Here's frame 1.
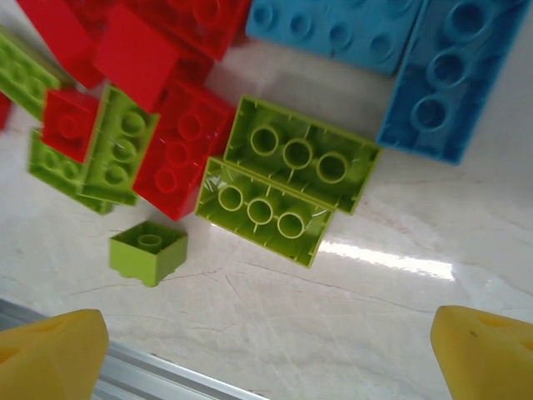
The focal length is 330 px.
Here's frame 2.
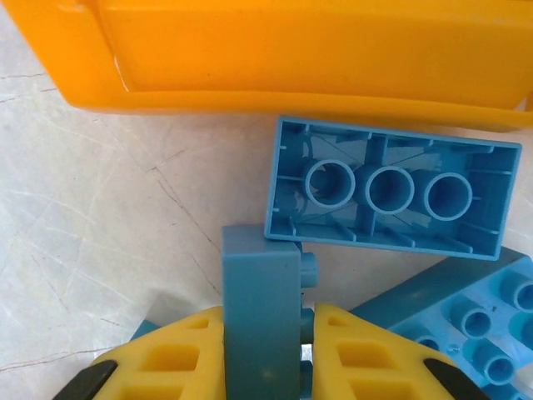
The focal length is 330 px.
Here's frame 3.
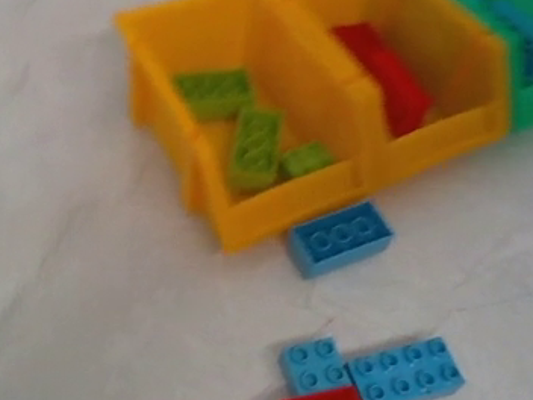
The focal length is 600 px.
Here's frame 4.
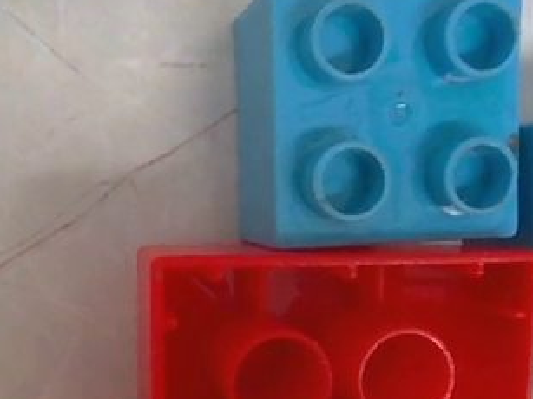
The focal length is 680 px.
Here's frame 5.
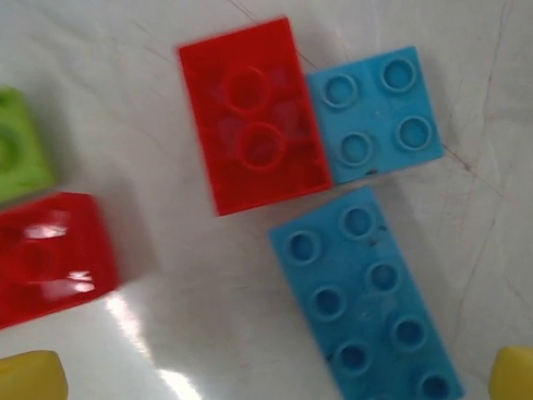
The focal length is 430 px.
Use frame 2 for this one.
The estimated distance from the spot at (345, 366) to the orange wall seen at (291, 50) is 6.1 centimeters.
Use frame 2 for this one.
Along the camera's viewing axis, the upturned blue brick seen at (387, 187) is 9.4 centimeters out.
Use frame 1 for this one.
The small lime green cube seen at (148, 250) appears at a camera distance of 17.6 centimeters.
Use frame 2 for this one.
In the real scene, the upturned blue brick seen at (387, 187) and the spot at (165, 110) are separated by 6.4 centimeters, point to point.
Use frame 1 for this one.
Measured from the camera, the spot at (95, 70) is 17.0 centimeters away.
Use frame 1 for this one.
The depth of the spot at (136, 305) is 23.1 centimeters.
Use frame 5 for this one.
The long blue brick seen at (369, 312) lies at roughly 11.6 centimeters from the camera.
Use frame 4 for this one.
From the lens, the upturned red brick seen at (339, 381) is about 8.4 centimeters away.
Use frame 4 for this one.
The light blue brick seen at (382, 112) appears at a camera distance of 8.7 centimeters.
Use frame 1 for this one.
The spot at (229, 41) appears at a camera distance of 13.9 centimeters.
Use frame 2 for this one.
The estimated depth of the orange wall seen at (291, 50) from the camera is 6.4 centimeters.
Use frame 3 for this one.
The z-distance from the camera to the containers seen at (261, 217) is 38.0 centimeters.
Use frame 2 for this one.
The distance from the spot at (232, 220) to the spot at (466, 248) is 7.0 centimeters.
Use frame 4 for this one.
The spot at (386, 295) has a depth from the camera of 8.6 centimeters.
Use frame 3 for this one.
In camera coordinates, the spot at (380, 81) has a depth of 48.8 centimeters.
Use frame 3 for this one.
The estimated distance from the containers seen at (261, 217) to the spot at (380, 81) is 17.5 centimeters.
